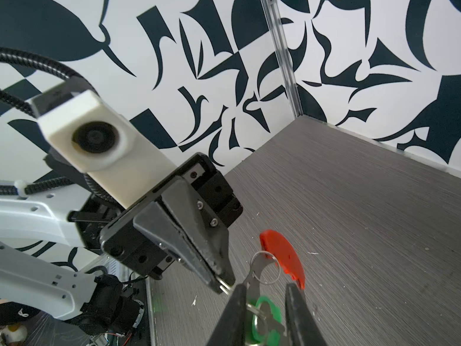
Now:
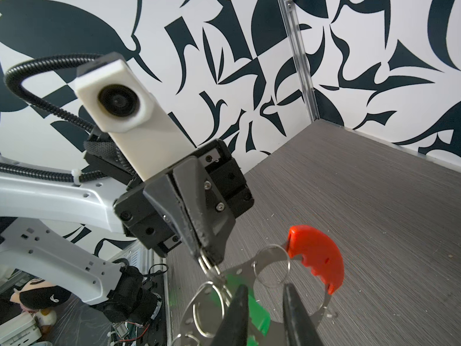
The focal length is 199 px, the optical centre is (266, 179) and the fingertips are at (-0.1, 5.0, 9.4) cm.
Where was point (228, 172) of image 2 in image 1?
[215, 186]
